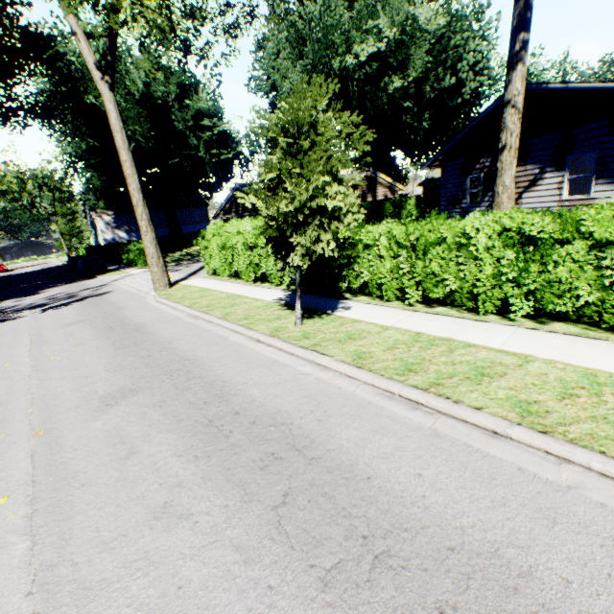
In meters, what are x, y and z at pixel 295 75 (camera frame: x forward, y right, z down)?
(30.42, -1.09, -22.96)

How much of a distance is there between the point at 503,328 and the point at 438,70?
31.7 metres

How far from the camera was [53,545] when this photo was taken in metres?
3.09

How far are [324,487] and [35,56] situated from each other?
134 feet

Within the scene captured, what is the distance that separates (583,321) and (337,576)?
22.3 feet

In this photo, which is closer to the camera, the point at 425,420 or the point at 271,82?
the point at 425,420

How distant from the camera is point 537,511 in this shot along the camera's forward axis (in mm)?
2787

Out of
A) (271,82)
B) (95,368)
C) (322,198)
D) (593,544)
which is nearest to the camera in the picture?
(593,544)

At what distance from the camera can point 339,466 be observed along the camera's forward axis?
3.56 metres

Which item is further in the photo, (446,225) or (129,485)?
(446,225)

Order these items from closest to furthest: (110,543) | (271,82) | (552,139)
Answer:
(110,543) < (552,139) < (271,82)

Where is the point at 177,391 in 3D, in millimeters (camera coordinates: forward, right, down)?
(5711, -2418, 1579)

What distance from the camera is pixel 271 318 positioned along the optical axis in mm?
8734

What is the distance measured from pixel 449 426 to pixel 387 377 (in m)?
1.26

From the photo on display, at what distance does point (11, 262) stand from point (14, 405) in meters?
102

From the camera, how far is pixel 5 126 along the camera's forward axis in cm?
2903

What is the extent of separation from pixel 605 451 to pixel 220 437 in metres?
4.46

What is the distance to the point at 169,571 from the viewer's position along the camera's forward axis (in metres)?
2.71

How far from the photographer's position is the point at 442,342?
598cm

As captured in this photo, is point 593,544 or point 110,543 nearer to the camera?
point 593,544

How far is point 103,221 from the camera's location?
174 ft

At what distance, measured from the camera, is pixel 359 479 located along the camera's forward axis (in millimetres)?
3365

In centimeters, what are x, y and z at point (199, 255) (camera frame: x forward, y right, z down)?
(3288, -1156, -550)
